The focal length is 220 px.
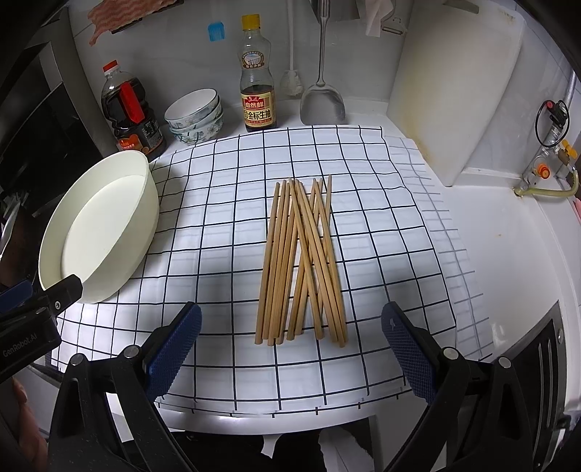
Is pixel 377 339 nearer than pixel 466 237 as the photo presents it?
Yes

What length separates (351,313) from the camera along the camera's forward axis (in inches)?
9.71

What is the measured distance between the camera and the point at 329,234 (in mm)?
295

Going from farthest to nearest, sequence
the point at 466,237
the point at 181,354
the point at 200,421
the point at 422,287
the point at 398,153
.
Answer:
the point at 398,153, the point at 466,237, the point at 422,287, the point at 200,421, the point at 181,354

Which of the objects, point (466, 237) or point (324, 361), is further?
point (466, 237)

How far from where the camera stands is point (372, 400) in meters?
0.194

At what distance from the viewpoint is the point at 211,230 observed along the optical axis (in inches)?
12.10

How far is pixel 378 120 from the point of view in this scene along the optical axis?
46.2 centimetres

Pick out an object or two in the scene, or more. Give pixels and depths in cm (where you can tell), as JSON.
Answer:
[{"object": "checked cloth", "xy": [225, 203], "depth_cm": 32.9}, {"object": "white cutting board", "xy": [458, 87]}]

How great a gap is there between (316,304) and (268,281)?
2.45 inches

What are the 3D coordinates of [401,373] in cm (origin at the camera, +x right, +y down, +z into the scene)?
(12.4, 14.2, 20.3)

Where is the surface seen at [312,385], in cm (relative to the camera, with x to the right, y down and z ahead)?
(2.2, 14.6, 20.6)

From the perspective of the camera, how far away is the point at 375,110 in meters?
0.464

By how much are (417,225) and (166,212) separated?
39.9cm

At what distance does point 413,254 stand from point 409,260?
1.4 cm

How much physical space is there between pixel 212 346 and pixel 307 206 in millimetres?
223

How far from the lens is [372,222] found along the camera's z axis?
307 mm

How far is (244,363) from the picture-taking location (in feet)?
0.719
